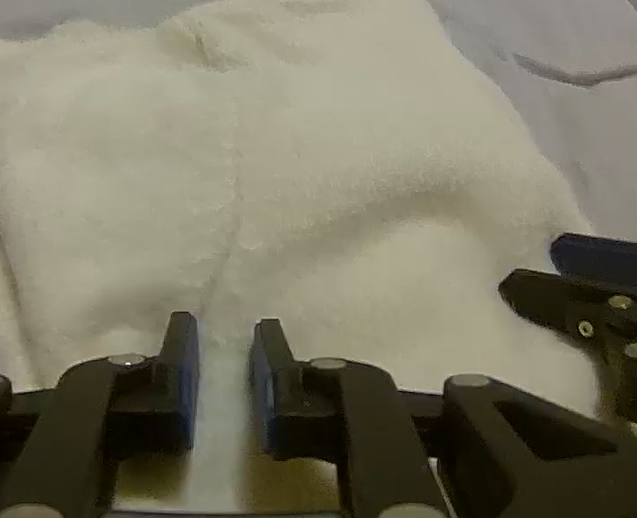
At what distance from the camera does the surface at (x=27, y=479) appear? About 6.8 cm
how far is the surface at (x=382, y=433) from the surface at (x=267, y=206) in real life About 10.4 cm
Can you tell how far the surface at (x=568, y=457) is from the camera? About 8.3 cm
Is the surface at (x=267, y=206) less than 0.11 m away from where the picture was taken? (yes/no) No
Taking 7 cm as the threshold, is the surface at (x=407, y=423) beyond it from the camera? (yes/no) Yes
